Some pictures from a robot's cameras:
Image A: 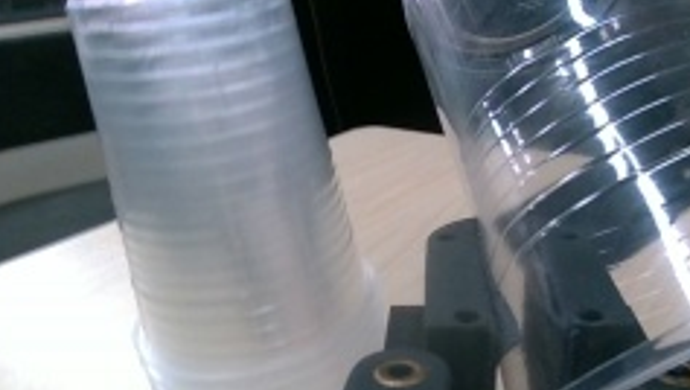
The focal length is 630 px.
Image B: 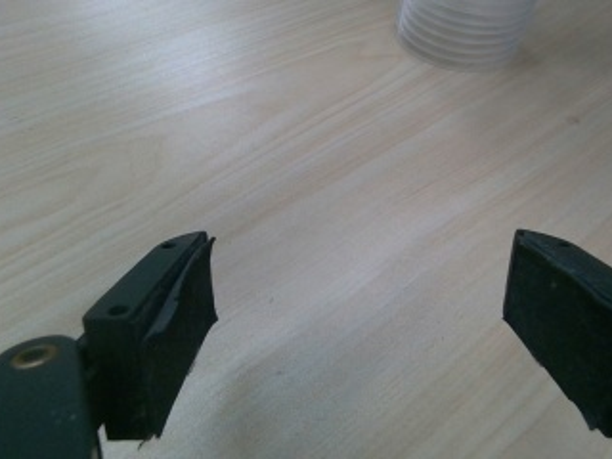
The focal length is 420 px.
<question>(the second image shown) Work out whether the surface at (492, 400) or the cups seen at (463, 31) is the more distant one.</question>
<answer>cups seen at (463, 31)</answer>
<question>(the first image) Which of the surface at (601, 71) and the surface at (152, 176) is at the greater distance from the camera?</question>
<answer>surface at (152, 176)</answer>
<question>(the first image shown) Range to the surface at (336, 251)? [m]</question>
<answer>0.173</answer>
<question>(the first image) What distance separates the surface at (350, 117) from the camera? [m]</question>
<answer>1.436</answer>
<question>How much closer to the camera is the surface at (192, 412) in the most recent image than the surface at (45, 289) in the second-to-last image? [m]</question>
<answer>0.321</answer>
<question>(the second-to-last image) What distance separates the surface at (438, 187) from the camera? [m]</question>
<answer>0.508</answer>
